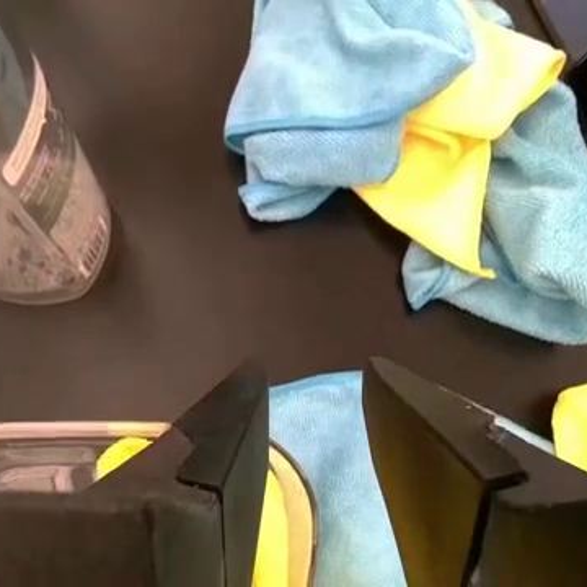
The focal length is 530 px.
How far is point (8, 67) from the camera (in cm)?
16.8
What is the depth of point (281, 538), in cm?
20.0
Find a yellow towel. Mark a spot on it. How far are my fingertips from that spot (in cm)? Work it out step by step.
Where the fingertips would meet: at (317, 391), depth ≈ 11.0 cm
Yellow towel: at (429, 201), depth ≈ 28.0 cm
Ahead = object depth - fingertip depth = 28.0 - 11.0 = 17.0 cm
Right of the fingertips ≈ 7.5 cm
Down from the fingertips ≈ -7.1 cm
Total distance = sqrt(ahead^2 + right^2 + down^2) = sqrt(17.0^2 + 7.5^2 + (-7.1)^2) = 19.9 cm
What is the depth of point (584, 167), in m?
0.281
